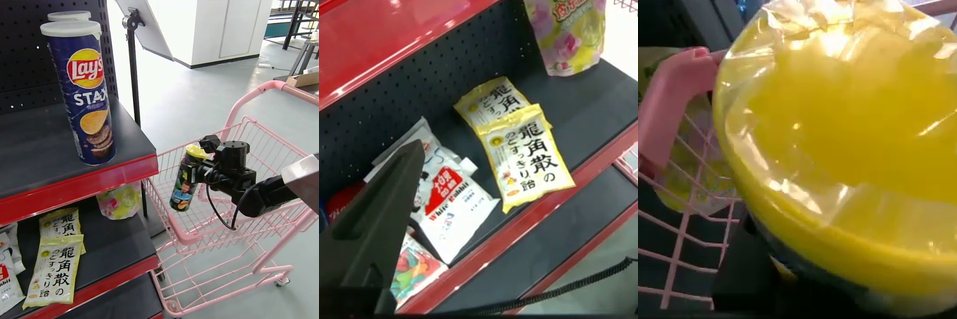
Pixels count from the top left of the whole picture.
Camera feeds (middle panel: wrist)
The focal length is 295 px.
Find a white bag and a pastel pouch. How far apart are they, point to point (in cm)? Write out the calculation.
White bag: at (441, 200), depth: about 50.9 cm
Pastel pouch: at (566, 32), depth: about 57.1 cm
Offset across the image: about 39.2 cm
Depth offset = 57.1 - 50.9 = 6.2 cm
Total distance = sqrt(offset across the image^2 + depth offset^2) = sqrt(39.2^2 + 6.2^2) = 39.7 cm
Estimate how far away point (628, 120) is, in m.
0.567
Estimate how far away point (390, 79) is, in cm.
52.4
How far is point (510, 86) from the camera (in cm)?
62.7
